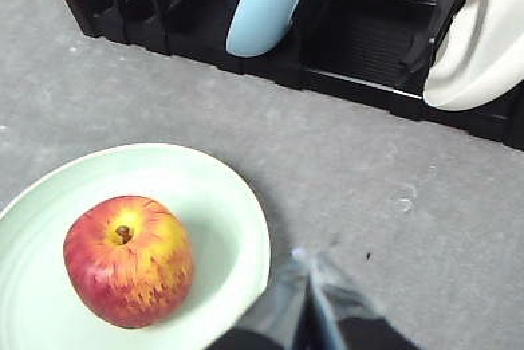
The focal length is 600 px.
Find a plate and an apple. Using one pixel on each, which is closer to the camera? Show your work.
Plate: at (23, 331), depth ~ 37.7 cm
Apple: at (127, 251), depth ~ 33.1 cm
Compare the depths: 33.1 < 37.7
Closer to the camera: apple
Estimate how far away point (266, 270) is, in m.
0.380
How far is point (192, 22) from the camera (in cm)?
53.3
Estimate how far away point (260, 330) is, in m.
0.095
